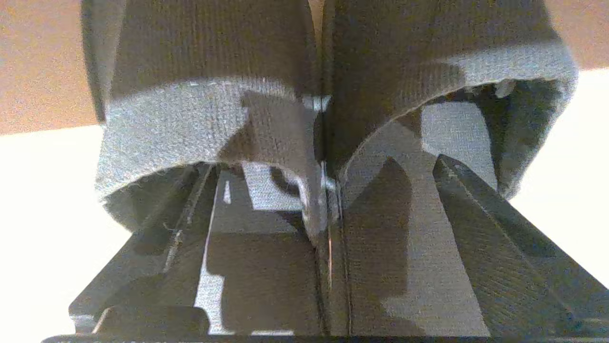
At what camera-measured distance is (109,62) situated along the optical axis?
0.144m

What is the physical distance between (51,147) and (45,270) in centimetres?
10.6

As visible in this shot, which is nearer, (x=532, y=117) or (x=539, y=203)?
(x=532, y=117)

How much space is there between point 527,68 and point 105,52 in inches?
6.89

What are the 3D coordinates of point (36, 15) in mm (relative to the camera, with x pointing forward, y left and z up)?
(149, 132, 77)

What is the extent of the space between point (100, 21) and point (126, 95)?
0.085m

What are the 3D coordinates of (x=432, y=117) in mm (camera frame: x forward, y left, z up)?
(152, -63, 27)

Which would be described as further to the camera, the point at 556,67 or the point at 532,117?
the point at 532,117

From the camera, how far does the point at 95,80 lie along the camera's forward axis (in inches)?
5.81

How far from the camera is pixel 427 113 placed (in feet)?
0.498

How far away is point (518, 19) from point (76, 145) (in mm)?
188

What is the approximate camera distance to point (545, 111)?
0.119 metres

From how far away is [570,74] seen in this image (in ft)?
0.307

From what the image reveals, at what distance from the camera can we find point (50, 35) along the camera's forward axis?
0.148 m

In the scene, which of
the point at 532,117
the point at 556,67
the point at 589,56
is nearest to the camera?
the point at 556,67

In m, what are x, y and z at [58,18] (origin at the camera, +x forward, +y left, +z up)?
(0.150, 0.122, 0.076)

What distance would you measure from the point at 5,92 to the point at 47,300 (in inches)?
5.30

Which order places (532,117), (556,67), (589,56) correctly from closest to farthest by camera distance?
(556,67) → (532,117) → (589,56)

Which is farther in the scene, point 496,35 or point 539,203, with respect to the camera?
point 539,203

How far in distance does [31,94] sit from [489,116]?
0.226 metres

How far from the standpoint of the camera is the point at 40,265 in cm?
19.8

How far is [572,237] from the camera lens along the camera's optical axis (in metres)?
0.228

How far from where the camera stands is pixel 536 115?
4.94 inches
